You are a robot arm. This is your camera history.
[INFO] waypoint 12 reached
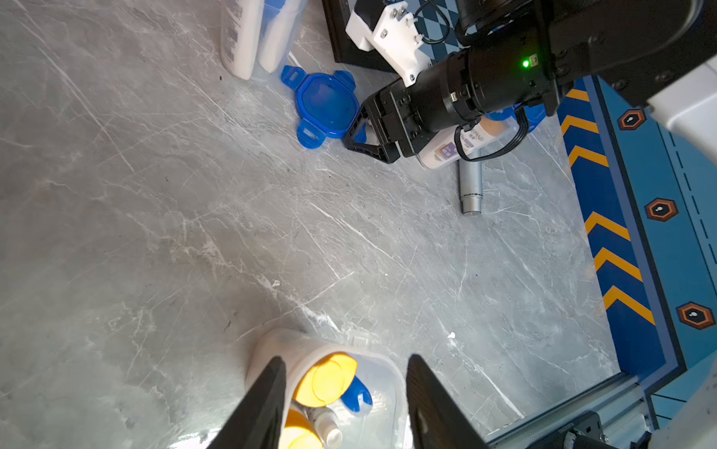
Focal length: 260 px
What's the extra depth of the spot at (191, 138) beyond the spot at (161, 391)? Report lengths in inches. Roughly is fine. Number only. 2
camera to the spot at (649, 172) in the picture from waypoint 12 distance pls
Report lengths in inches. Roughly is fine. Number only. 23
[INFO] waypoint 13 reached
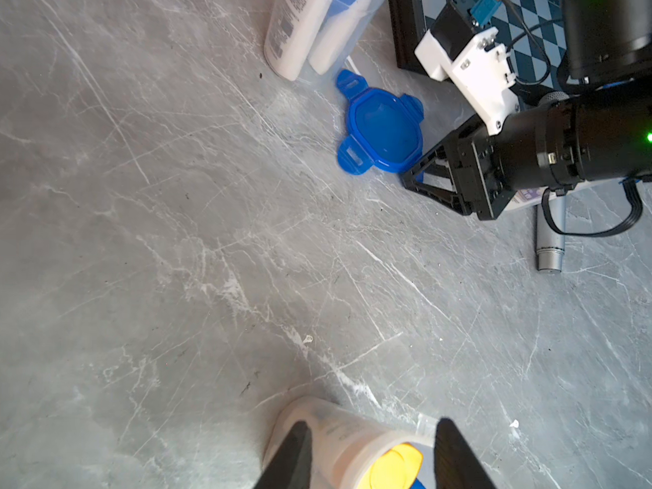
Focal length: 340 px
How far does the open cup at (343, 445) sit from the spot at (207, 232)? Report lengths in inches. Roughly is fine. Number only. 7
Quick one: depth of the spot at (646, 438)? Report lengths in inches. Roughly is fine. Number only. 16
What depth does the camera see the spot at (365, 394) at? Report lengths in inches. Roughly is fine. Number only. 11
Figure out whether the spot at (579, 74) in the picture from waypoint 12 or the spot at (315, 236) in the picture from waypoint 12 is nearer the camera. spot at (579, 74) in the picture from waypoint 12
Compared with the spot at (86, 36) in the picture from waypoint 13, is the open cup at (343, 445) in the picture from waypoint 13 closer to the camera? Yes
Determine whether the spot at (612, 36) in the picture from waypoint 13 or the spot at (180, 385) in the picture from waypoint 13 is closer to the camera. spot at (612, 36) in the picture from waypoint 13
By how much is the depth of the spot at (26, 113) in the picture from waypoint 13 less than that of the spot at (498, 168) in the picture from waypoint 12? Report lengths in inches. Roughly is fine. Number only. 10
